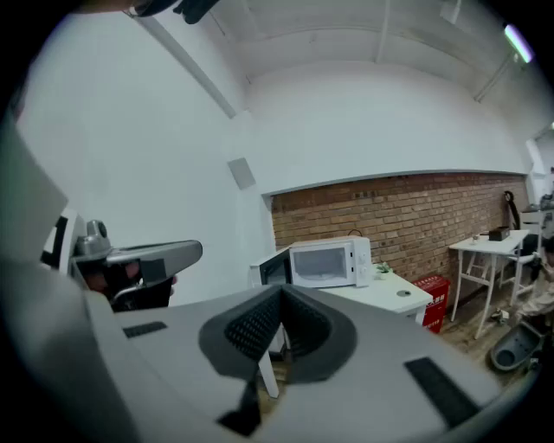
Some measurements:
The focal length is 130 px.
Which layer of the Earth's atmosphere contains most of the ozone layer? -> The stratosphere contains most of the ozone layer.
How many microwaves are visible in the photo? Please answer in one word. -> One
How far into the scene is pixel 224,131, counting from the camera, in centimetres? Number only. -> 89.8
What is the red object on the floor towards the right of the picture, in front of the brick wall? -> It is a red plastic basket or crate.
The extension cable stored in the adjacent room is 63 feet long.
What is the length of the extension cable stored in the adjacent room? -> The extension cable is 63 feet long.
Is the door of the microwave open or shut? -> The door of the microwave is open.
